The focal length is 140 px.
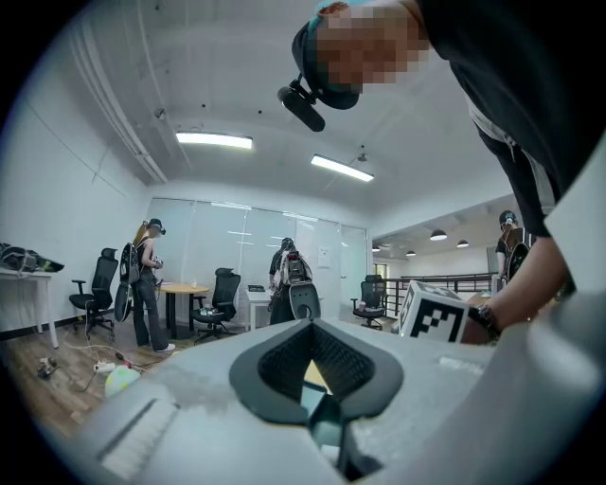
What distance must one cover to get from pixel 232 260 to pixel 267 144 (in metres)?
2.243

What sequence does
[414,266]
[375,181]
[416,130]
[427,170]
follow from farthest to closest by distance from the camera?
[414,266] → [375,181] → [427,170] → [416,130]

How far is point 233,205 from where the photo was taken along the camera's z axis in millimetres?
2450

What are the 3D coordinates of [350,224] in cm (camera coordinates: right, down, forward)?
(104.5, -48.7, 333.2)

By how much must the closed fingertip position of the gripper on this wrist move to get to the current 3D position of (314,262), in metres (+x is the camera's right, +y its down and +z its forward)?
(0.146, 0.303, 2.751)

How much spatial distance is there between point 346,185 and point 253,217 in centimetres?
241.1

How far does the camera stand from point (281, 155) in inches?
103.66

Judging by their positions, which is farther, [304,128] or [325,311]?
[325,311]

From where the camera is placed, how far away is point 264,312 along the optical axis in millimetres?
2381

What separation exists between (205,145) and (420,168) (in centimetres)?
433.2

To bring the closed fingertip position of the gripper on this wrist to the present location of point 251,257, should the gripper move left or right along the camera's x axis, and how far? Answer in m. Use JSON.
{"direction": "left", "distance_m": 1.000}

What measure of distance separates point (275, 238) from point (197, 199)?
1656 millimetres

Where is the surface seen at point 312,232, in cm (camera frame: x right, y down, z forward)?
(11.9, -26.4, 295.2)

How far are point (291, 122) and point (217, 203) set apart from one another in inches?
76.57

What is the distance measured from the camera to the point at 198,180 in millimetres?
2251

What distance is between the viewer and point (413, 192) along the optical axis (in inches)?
97.62

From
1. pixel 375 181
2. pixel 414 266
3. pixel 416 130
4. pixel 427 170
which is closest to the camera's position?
pixel 416 130

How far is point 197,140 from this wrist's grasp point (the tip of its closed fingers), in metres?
2.450

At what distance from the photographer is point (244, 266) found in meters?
2.375

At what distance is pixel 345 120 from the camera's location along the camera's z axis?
1908 millimetres

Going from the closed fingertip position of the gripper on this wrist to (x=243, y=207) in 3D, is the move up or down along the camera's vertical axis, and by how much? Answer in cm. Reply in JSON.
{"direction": "up", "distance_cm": 75.8}

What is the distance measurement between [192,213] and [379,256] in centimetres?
615.8

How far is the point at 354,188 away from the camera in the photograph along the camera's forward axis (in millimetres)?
3537

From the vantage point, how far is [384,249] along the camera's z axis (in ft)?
17.244

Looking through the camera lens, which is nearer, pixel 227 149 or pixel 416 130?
pixel 416 130

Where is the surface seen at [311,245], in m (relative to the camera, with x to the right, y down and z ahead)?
(0.078, 0.012, 2.891)

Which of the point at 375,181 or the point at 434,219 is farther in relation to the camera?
the point at 375,181
